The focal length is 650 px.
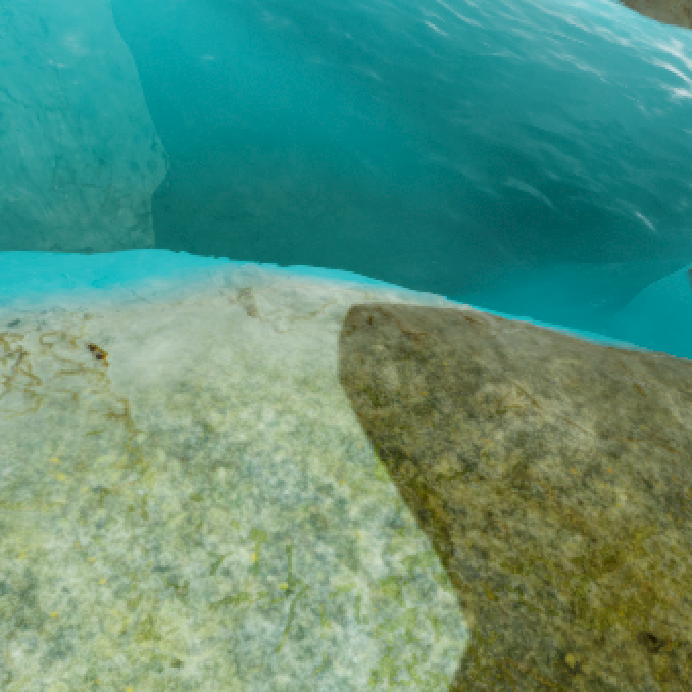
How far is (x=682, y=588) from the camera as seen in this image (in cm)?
540

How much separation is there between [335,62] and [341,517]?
13631 millimetres

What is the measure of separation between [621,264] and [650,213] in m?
4.45

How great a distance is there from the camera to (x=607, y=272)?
530 inches

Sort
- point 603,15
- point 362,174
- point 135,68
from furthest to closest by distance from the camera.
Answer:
point 603,15 > point 362,174 > point 135,68

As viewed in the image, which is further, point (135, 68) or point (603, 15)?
point (603, 15)

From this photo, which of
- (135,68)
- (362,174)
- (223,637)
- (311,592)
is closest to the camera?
(223,637)

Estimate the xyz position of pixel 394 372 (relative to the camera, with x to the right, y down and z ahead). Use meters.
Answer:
(0.46, 0.25, 6.24)

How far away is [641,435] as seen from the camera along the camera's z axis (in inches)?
254

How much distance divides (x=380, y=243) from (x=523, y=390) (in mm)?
10575

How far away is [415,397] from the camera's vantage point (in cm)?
608

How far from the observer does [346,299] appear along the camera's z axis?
6926 mm

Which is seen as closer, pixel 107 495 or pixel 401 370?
pixel 107 495

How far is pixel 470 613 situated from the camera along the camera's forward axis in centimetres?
479

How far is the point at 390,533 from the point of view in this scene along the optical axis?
5.06 m

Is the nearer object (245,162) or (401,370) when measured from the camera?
(401,370)

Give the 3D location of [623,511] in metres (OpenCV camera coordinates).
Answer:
(2.42, 1.44, 5.77)

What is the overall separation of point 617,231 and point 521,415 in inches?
459

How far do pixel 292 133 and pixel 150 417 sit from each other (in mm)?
12444

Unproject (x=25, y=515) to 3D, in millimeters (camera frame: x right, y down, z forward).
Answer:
(-2179, 1147, 4453)

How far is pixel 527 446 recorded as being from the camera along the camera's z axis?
6.00 meters

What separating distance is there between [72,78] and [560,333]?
11578mm

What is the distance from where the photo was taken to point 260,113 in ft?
51.8
